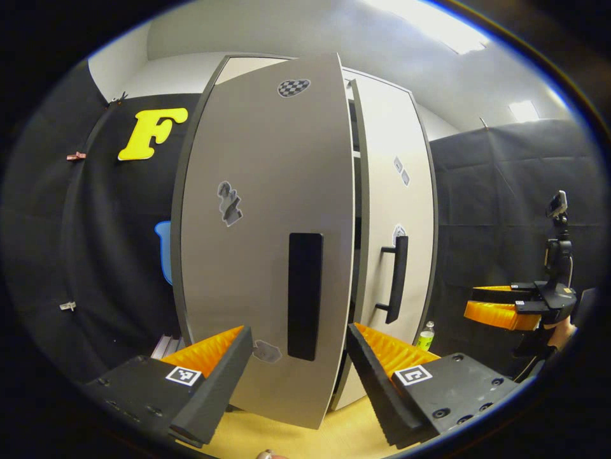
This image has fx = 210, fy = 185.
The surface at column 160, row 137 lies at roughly 67.3 cm from the camera.
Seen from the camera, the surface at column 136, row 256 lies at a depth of 62.2 cm.
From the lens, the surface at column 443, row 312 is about 90.1 cm away.
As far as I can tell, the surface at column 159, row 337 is 62.4 cm from the camera.
